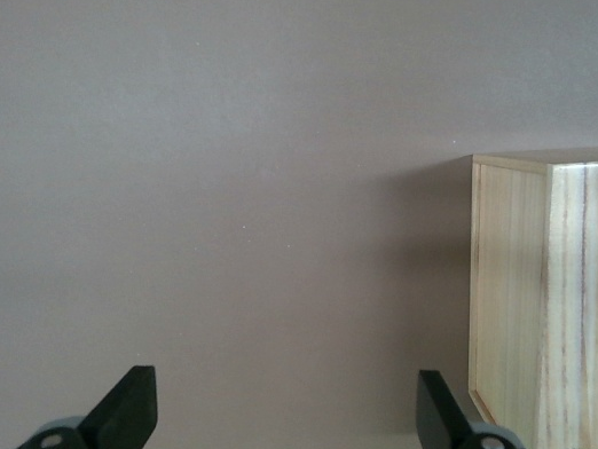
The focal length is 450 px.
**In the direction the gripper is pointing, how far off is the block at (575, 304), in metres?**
Approx. 0.232 metres.

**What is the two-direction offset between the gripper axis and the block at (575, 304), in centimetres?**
Right 24.5 centimetres; down 2.7 centimetres.

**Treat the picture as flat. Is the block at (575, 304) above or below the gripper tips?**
Above.

